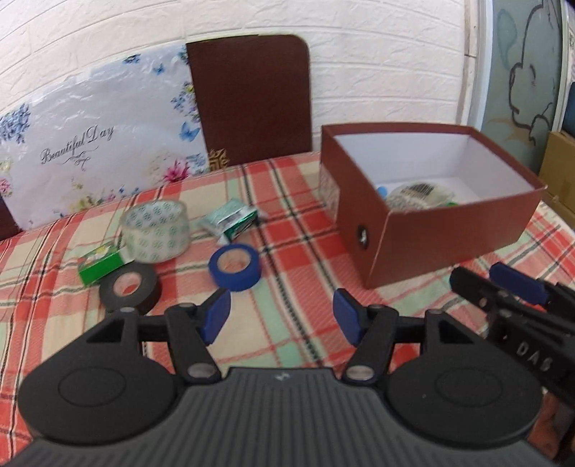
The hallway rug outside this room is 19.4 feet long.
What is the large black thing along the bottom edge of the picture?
A robot gripper
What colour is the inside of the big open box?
White
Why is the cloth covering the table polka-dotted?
The cloth on the table isn't polka-dotted; it has a plaid pattern.
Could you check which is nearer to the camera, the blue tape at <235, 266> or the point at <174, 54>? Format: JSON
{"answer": "blue tape at <235, 266>"}
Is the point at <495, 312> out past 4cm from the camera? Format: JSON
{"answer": true}
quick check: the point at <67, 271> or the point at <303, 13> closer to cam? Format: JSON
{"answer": "point at <67, 271>"}
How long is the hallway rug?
19.4 feet
